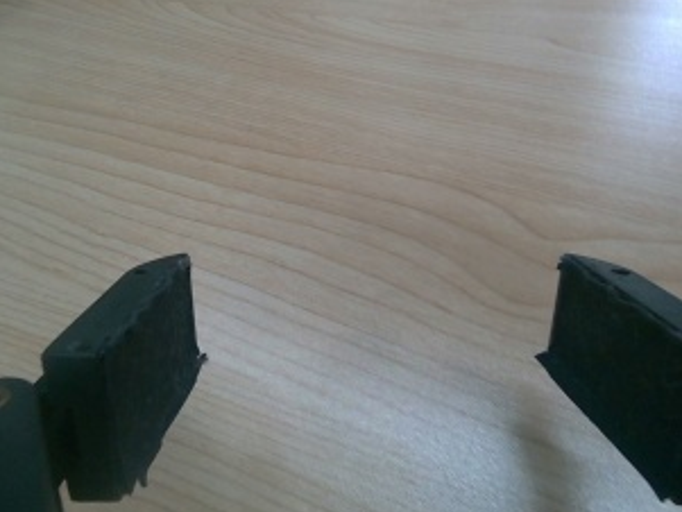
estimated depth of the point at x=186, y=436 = 12.3 cm
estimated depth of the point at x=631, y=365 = 7.5 cm
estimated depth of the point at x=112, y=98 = 22.9 cm
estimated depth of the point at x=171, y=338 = 8.6 cm
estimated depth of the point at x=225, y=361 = 13.5 cm
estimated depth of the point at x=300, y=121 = 19.8 cm
